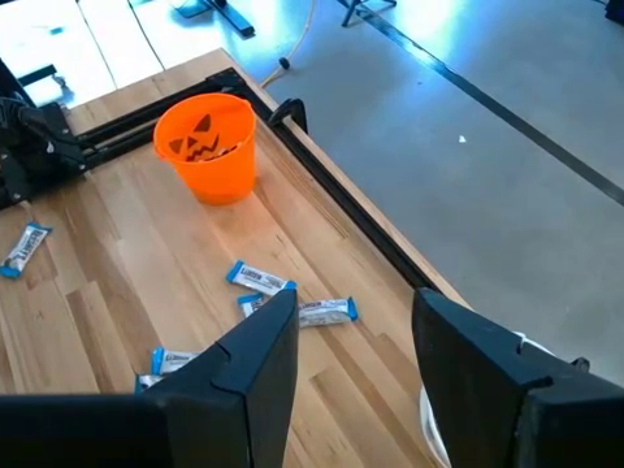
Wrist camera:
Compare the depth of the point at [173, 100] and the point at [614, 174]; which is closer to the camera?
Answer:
the point at [173, 100]
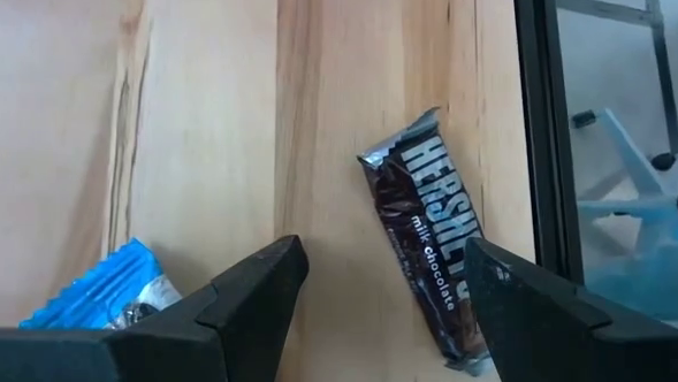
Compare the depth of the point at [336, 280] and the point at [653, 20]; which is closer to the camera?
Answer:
the point at [336, 280]
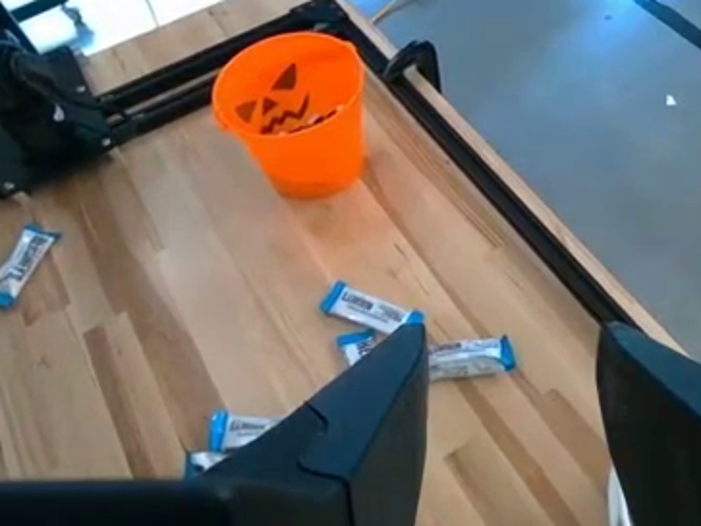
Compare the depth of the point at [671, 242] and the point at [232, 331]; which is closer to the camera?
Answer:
the point at [232, 331]
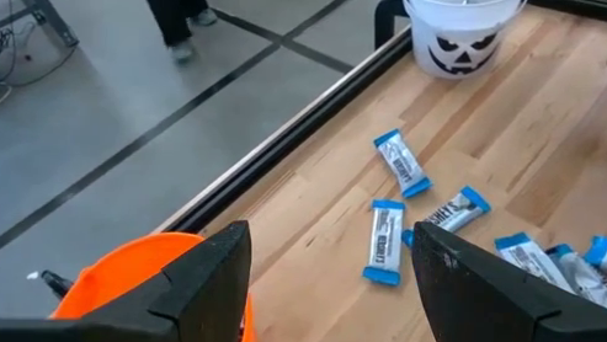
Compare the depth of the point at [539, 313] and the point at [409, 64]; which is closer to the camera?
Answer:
the point at [539, 313]
